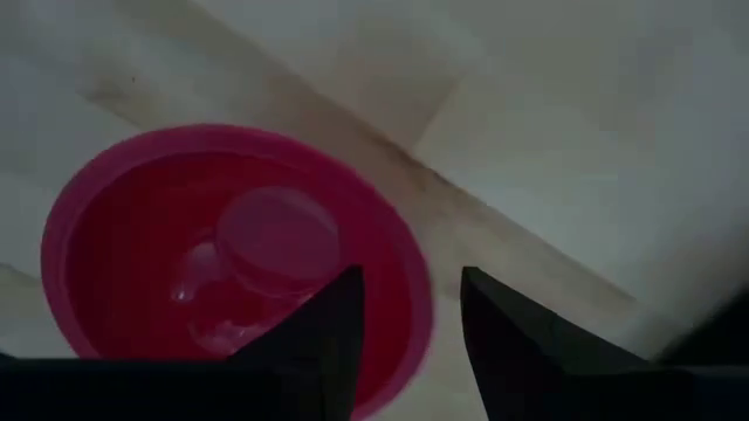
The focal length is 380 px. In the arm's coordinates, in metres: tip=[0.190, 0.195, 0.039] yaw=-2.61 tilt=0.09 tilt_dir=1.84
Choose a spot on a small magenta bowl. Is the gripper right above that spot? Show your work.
Small magenta bowl: pixel (222, 256)
Where the gripper would land: (409, 236)
Gap right in the picture ≈ -0.067 m
Gap up in the picture ≈ -0.012 m
Picture right, in the arm's axes = (cos(yaw), sin(yaw)) = (cos(-2.61), sin(-2.61)) = (-0.862, -0.507)
Picture up, in the arm's axes = (-sin(yaw), cos(yaw)) = (0.507, -0.862)
Move = gap right * picture right + gap up * picture up = -0.067 * (-0.862, -0.507) + (-0.012) * (0.507, -0.862) = (0.052, 0.044) m
New position = tip + move = (0.190, 0.195) + (0.052, 0.044) = (0.242, 0.239) m
Length of the move = sqrt(0.052^2 + 0.044^2) = 0.068 m
Lined up (within 0.02 m)? 0.068 >= 0.02, so no
